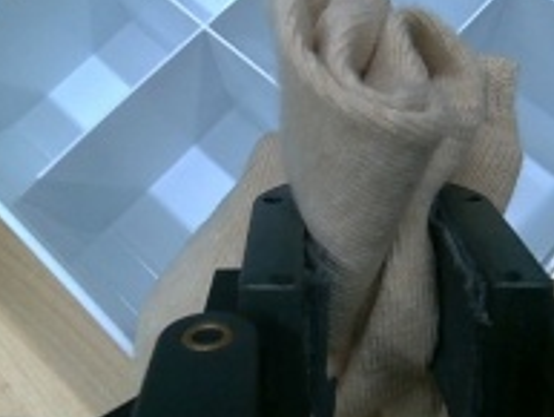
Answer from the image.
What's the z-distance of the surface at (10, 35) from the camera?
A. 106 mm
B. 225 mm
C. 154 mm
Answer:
B
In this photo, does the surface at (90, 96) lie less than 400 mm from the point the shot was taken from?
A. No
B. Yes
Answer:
B
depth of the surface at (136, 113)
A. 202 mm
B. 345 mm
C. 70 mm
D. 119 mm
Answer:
A
